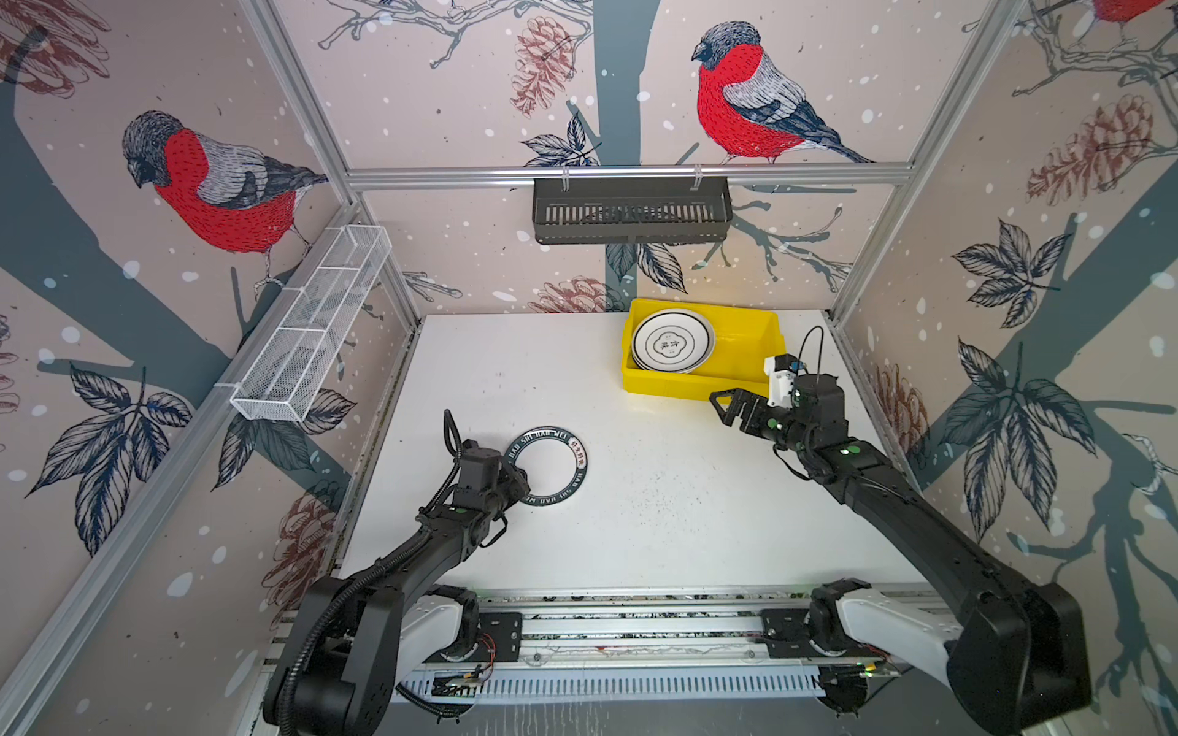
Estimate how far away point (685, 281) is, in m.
1.23
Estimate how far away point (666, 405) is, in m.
1.06
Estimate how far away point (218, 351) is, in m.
0.67
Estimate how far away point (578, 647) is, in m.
0.74
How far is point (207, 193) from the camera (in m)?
0.66
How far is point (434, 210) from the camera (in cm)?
104.9
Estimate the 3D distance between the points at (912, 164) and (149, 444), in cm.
138.9
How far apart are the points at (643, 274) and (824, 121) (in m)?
0.52
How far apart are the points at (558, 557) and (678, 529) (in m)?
0.24
